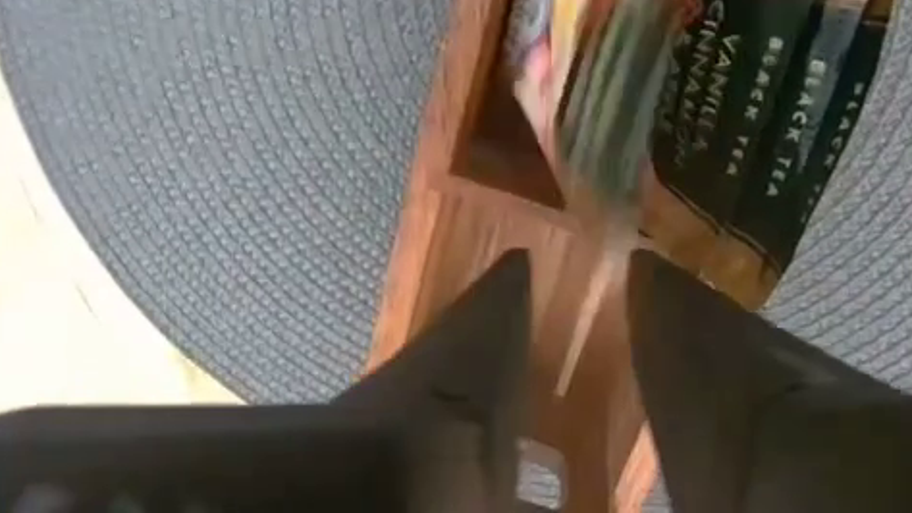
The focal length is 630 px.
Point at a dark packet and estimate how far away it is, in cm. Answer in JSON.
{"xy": [831, 70], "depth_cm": 9.7}
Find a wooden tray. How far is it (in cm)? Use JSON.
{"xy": [456, 216], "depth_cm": 16.0}
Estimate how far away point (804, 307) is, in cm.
19.2
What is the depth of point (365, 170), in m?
0.197
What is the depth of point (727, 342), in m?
0.071
